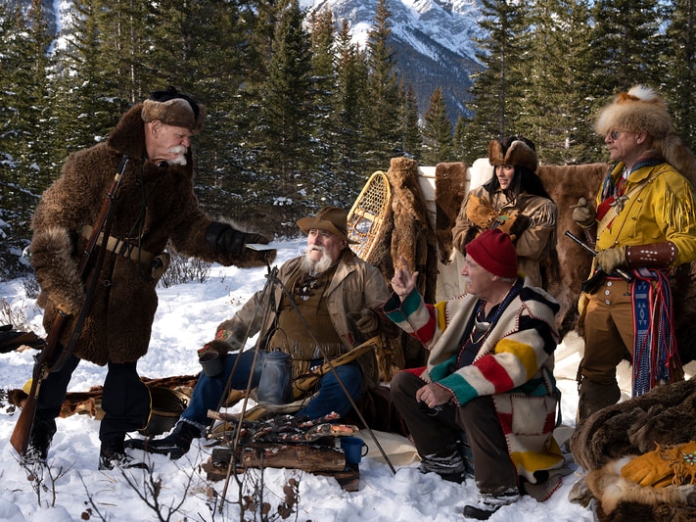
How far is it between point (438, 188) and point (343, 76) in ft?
72.1

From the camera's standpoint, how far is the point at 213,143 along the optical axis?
1540cm

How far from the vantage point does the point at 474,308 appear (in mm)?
2984

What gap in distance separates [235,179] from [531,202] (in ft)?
44.8

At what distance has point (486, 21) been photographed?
24796 millimetres

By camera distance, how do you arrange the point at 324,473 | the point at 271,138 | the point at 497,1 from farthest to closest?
the point at 497,1
the point at 271,138
the point at 324,473

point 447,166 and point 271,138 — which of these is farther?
point 271,138

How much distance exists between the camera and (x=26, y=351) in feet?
16.0

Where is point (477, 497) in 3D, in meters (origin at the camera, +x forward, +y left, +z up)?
(2.58, -0.58, -1.06)

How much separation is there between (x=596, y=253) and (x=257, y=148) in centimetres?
1593

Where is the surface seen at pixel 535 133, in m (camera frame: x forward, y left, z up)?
(19.31, -6.29, 4.26)

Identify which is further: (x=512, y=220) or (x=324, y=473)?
(x=512, y=220)

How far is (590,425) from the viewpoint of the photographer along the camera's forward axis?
8.04 ft

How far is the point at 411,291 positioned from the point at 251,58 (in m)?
17.8

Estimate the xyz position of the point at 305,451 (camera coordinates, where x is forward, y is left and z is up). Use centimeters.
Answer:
(282, 21, -94)

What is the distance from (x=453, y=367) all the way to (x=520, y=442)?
492mm

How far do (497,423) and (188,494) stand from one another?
1407 mm

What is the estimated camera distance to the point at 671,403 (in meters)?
2.44

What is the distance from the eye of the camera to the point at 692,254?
2.85 m

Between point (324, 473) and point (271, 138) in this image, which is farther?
point (271, 138)

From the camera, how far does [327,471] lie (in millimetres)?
2806

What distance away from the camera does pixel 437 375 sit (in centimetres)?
294

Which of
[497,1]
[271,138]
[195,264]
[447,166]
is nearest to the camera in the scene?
[447,166]
